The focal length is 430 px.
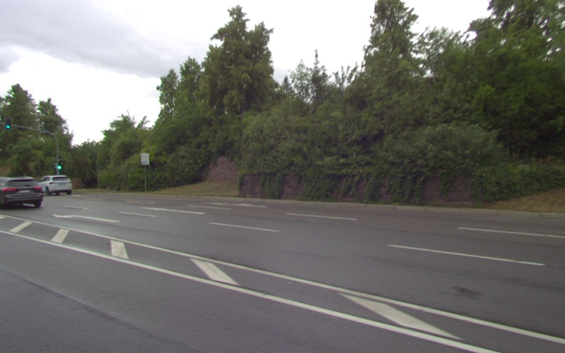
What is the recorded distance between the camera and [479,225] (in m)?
11.9

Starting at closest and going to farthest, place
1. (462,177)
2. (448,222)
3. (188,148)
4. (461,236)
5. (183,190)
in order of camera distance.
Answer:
(461,236)
(448,222)
(462,177)
(183,190)
(188,148)

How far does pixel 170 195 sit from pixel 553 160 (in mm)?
22111

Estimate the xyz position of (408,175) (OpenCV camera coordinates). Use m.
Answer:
(4.72, -0.04, 16.00)

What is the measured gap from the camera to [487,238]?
9629mm

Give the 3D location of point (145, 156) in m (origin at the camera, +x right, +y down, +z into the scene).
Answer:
(-10.49, -1.48, 32.63)

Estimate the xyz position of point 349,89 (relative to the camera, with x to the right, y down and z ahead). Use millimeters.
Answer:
(3506, -4426, 22366)

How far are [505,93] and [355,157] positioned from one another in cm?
620

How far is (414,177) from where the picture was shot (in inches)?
627

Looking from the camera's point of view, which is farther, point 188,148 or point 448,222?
point 188,148

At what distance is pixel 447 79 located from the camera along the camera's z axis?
56.0 feet

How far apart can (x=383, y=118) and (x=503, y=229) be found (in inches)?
320

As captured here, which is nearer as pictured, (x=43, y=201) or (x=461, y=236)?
(x=461, y=236)

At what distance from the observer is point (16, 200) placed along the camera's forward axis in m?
19.4

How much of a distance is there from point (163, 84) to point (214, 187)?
3994 cm

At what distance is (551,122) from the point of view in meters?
15.4

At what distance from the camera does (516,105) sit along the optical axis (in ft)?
50.1

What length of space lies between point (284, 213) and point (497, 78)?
9.59 metres

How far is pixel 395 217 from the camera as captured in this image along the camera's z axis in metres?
14.4

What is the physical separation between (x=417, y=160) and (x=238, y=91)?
1700 centimetres

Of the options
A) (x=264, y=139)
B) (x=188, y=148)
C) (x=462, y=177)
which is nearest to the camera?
(x=462, y=177)

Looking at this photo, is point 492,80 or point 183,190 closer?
point 492,80

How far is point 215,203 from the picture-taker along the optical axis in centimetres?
2323
